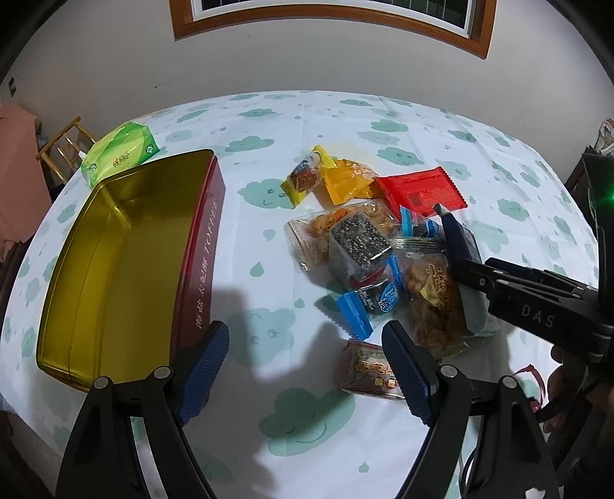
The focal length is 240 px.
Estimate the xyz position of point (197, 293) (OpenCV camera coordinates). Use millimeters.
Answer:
(-76, 23, 152)

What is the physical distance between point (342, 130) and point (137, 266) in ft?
1.094

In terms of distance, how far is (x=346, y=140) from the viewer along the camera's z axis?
30.6 centimetres

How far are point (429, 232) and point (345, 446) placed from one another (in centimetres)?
18.1

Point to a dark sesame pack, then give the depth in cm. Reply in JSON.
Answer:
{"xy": [364, 369], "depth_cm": 13.1}

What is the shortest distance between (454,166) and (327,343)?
0.318 metres

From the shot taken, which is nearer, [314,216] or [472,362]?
[472,362]

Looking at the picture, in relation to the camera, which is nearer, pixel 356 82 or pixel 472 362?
pixel 472 362

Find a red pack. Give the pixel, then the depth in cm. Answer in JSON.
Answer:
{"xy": [420, 190], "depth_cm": 22.3}

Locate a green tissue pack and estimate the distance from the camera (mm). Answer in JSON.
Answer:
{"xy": [120, 153], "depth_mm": 255}

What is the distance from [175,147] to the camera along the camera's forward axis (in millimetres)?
315

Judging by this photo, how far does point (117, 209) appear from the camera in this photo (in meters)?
0.236

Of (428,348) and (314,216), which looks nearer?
(428,348)

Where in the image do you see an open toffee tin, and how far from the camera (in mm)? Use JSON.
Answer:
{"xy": [203, 245], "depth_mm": 173}

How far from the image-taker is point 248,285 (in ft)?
0.614

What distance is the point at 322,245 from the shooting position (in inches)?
7.62

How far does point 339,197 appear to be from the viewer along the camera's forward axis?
0.720ft

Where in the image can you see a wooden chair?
[66,141]

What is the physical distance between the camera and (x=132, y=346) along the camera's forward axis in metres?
0.155

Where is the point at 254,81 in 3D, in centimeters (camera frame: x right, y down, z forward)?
(-25.2, -87.2, 88.8)

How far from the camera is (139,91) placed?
0.813 meters

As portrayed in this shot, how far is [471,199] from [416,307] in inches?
7.91

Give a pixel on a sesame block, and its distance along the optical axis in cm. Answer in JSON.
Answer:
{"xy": [360, 240], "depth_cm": 14.0}
